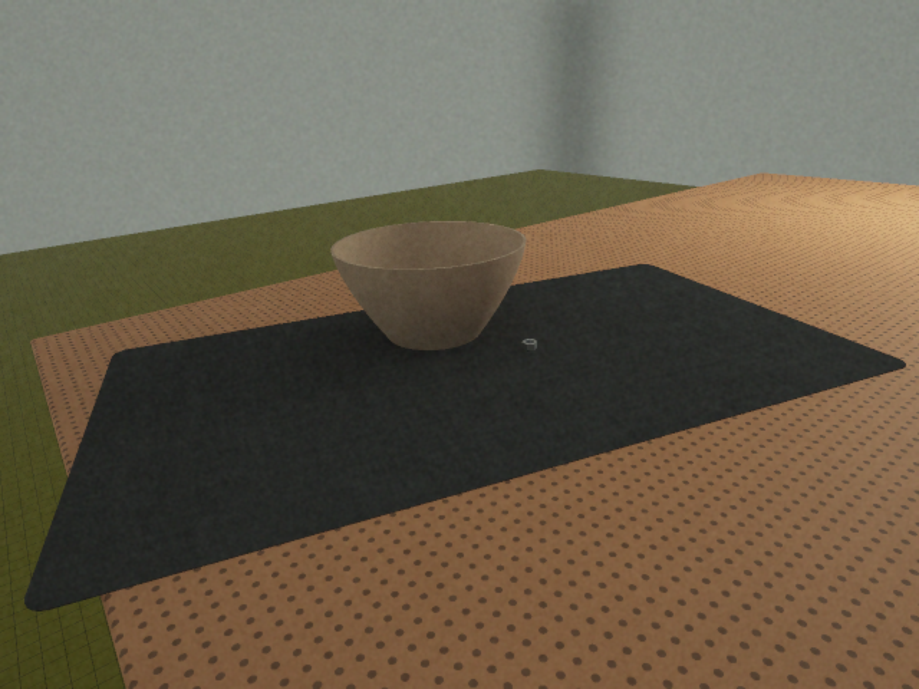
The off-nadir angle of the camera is 66°.
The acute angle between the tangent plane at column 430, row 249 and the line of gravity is 23°.
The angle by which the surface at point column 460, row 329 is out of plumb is 32°.
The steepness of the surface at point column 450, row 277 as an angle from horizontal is 76°.
